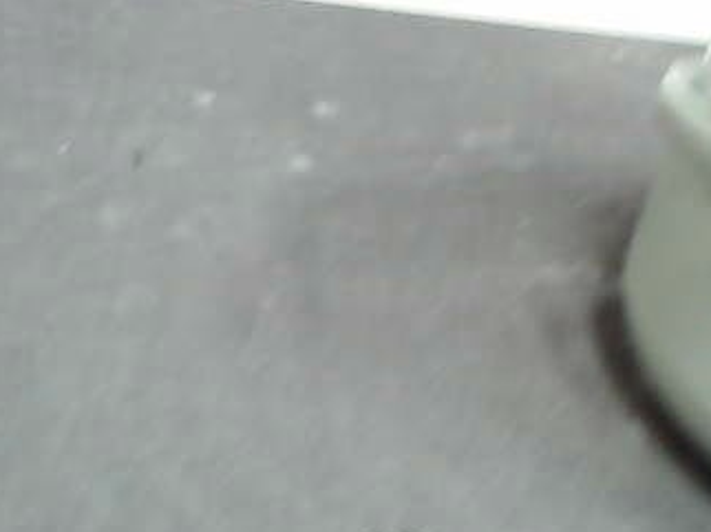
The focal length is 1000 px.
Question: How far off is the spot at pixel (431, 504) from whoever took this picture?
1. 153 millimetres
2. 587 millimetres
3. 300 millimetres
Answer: 3

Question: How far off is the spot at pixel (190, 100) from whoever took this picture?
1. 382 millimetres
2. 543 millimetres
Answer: 2

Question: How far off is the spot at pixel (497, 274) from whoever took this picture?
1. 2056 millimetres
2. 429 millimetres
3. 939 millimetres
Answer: 2

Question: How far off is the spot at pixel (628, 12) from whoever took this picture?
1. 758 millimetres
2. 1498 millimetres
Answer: 1

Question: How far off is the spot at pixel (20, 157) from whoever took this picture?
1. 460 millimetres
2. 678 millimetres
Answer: 1

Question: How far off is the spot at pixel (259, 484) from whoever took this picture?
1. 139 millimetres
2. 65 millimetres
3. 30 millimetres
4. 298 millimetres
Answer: 4

